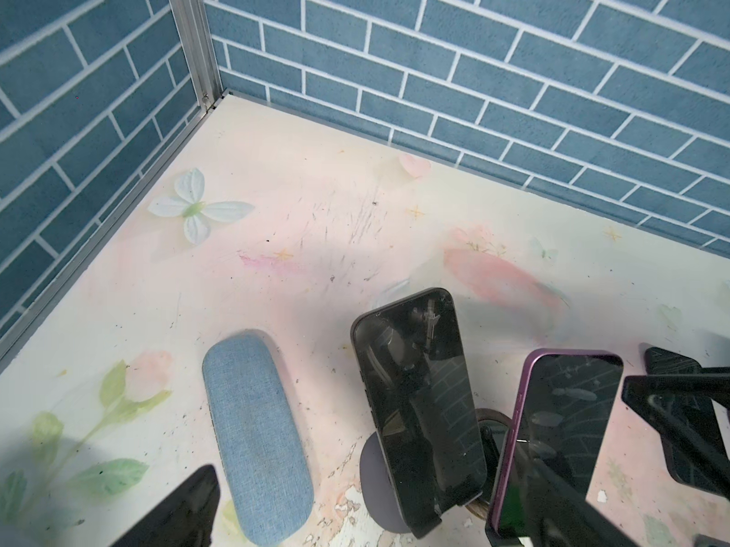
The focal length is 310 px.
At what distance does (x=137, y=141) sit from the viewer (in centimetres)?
44.6

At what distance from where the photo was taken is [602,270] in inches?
17.93

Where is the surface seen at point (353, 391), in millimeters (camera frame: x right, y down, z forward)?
(-12, 114, 307)

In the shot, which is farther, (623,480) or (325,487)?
(623,480)

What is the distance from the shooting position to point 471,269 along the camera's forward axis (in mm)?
416

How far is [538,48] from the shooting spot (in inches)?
16.14

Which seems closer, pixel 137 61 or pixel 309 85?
pixel 137 61

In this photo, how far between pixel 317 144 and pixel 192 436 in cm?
40.3

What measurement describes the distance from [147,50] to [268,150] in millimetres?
180

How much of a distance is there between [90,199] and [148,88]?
0.543 ft

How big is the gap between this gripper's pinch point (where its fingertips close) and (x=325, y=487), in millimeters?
210

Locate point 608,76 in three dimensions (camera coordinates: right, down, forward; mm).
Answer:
(313, -233, 411)

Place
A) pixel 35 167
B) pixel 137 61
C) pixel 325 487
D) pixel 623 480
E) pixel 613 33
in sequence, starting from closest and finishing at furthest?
pixel 325 487 < pixel 623 480 < pixel 35 167 < pixel 613 33 < pixel 137 61

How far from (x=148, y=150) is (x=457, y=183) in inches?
18.44

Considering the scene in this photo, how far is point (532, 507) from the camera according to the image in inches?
3.13

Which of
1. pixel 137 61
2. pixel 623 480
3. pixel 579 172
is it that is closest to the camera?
pixel 623 480

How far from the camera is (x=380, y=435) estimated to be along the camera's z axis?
18.6 centimetres

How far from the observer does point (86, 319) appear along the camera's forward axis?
0.303m

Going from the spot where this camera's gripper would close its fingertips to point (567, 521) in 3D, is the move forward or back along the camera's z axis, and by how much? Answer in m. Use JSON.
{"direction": "back", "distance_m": 0.024}

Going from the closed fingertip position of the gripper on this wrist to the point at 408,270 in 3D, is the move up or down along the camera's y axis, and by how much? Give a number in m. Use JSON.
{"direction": "up", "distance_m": 0.059}

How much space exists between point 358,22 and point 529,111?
26.9 cm

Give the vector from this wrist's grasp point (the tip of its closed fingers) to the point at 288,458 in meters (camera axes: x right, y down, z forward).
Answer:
(-0.063, 0.085, 0.153)

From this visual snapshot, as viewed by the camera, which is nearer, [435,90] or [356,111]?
[435,90]

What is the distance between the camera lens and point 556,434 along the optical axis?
0.211 metres

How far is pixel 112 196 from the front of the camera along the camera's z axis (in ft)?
1.392

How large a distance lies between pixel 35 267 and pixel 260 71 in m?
0.399

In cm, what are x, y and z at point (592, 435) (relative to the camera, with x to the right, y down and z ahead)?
(16.7, 11.1, 21.4)
